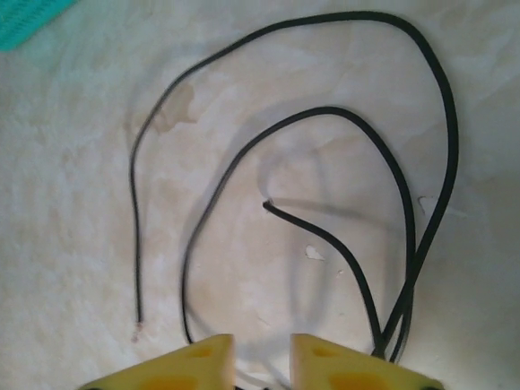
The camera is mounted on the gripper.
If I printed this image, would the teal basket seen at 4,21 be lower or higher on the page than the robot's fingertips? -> higher
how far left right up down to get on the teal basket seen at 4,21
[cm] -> left by 23.4 centimeters, up by 9.5 centimeters
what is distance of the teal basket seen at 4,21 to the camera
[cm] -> 32.0 centimeters
